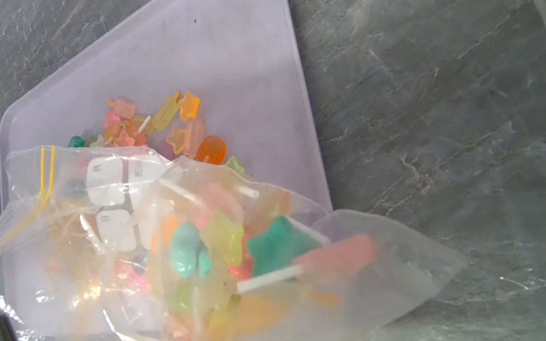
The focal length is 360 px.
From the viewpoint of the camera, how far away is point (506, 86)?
22.5cm

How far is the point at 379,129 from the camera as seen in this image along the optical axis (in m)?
0.243

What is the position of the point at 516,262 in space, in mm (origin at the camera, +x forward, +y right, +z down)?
(211, 117, 44)

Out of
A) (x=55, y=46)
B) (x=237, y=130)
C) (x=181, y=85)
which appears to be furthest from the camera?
(x=55, y=46)

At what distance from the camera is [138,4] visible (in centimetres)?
34.4

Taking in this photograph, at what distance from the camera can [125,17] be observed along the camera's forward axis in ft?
1.148

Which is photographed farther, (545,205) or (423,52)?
(423,52)

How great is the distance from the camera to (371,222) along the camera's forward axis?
23.5 centimetres

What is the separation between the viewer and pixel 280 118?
265 millimetres

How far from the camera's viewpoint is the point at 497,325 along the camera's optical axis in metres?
0.208

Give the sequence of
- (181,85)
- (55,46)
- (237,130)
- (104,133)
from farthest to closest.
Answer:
(55,46), (104,133), (181,85), (237,130)

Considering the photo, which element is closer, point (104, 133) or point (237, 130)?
point (237, 130)

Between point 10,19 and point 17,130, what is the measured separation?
15.8 centimetres

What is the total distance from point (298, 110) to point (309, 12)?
6.5cm

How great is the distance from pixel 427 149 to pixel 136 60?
0.251m

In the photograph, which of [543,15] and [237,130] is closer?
[543,15]

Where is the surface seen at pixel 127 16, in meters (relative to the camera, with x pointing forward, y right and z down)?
(0.348, -0.146, -0.143)

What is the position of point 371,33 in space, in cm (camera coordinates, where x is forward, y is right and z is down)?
(25.4, 5.7, -7.9)

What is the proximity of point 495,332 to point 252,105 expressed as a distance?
0.614 ft

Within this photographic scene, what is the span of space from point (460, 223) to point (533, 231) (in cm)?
2.9

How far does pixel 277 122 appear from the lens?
265 millimetres

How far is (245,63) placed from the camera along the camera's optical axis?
281 mm

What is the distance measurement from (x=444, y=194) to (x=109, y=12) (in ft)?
1.110
